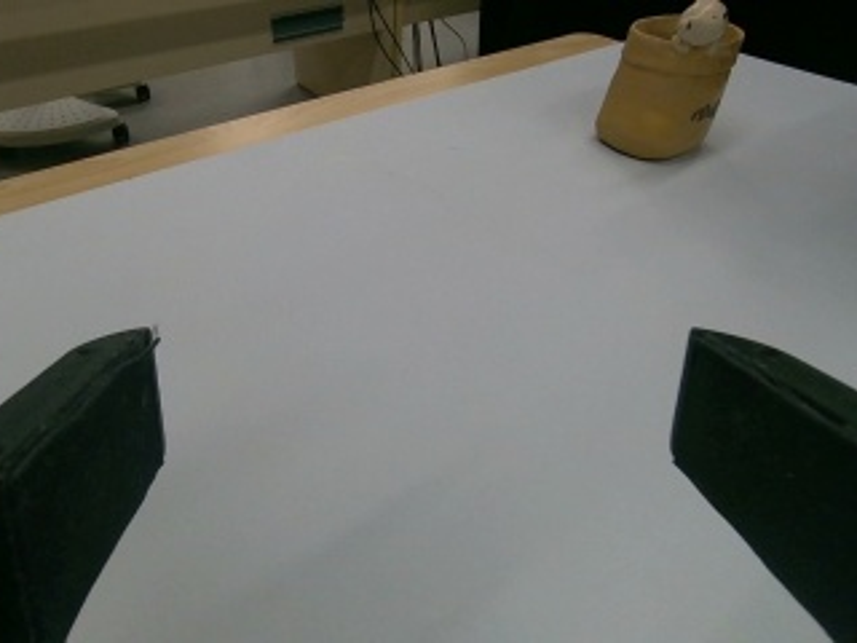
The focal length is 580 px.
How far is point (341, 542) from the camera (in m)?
0.200
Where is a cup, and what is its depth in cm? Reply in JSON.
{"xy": [670, 79], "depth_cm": 37.5}
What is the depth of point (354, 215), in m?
0.359
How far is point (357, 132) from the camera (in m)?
0.449
